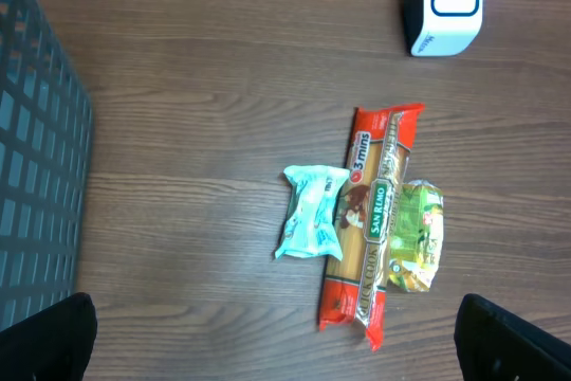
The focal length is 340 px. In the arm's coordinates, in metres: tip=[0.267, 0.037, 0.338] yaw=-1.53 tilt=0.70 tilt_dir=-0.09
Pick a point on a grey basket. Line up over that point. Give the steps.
Grey basket: at (11, 109)
Going straight down, the gripper lands at: (239, 282)
Error right in the image ≈ -0.179 m
Error up in the image ≈ 0.128 m
Image right, in the arm's axes = (cos(yaw), sin(yaw)) = (cos(-1.53), sin(-1.53)) = (0.041, -0.999)
Image up, in the arm's axes = (-sin(yaw), cos(yaw)) = (0.999, 0.041)
Move = error right * image right + error up * image up = -0.179 * (0.041, -0.999) + 0.128 * (0.999, 0.041) = (0.121, 0.184) m
New position = tip + move = (0.267, 0.037) + (0.121, 0.184) = (0.388, 0.221) m
Distance to move = sqrt(0.121^2 + 0.184^2) = 0.220 m
Lined up already (within 0.02 m)? 0.220 >= 0.02, so no
